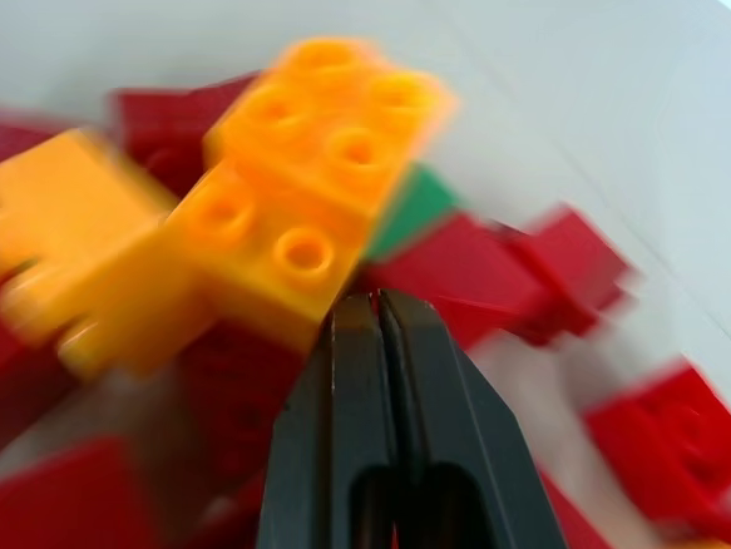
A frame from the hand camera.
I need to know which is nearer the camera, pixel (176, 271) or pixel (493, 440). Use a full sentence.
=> Comparing pixel (176, 271) with pixel (493, 440), the nearer to the camera is pixel (493, 440).
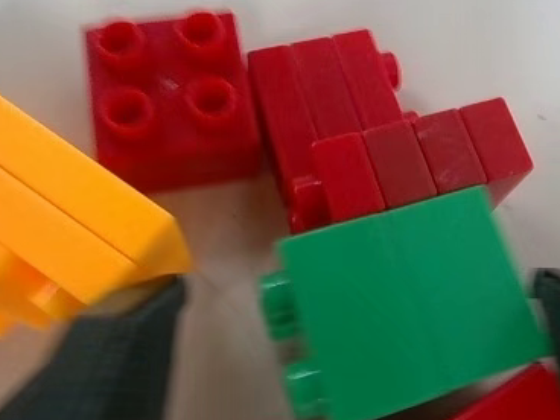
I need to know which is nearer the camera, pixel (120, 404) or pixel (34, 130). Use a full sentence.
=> Comparing pixel (120, 404) with pixel (34, 130), the nearer to the camera is pixel (120, 404).
